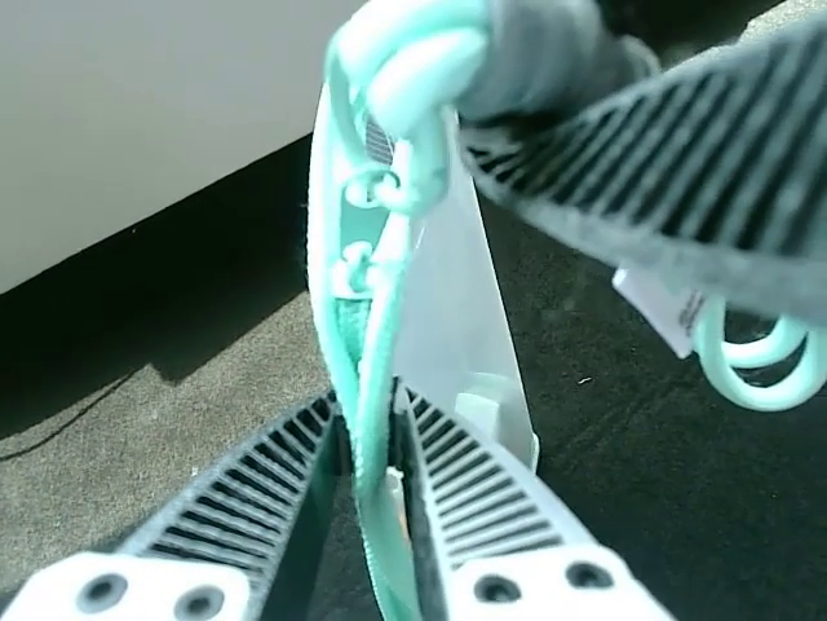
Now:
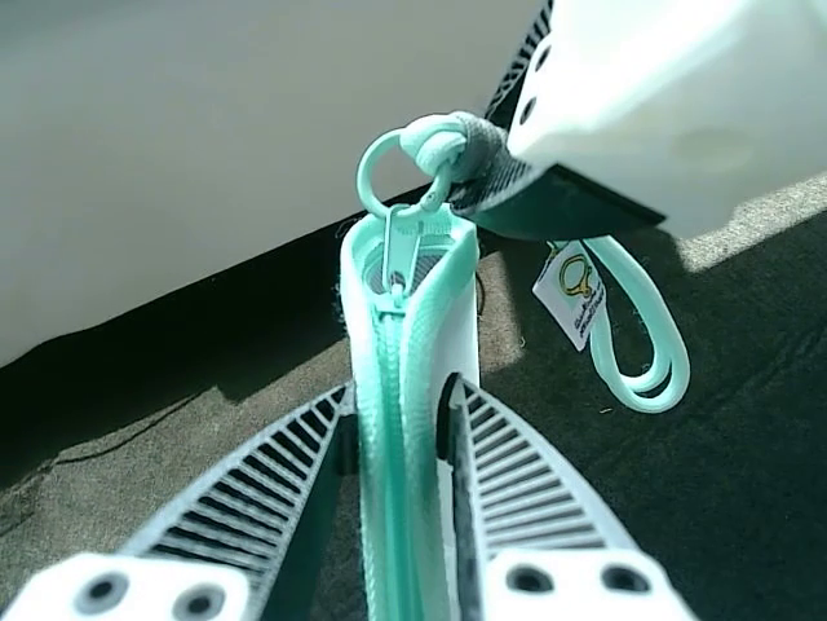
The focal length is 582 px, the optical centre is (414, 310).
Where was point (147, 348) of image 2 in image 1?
[65, 321]
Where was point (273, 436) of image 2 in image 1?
on the gripper
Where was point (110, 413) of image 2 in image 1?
[31, 401]
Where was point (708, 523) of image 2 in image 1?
[695, 504]
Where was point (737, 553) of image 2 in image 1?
[725, 536]
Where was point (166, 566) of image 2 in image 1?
on the gripper
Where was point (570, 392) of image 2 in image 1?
[545, 360]
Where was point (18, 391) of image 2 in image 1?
out of view
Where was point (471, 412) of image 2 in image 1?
on the gripper
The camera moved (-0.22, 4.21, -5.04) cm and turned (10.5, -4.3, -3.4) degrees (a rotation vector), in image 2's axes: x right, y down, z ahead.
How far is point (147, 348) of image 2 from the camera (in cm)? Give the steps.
In image 1: (65, 321)
Lens distortion: small
With the camera's turn undone = (65, 321) rotated by (-10.5, 4.3, 3.4) degrees = (114, 407)
Disparity in y = 407 − 348 = 59 px
Pixels from centre = 407 − 310 = 97 px
Depth = (focal length × move down − pixels from centre × move ahead) / disparity = (582 × 4.21 − 97 × (-5.04)) / 59 = (2450.22 − (-488.88)) / 59 = 2939.1 / 59 = 49.8 cm
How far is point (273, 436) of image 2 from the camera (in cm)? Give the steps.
In image 1: it moves with the camera, so can't triangulate
Depth ≈ 11.1 cm
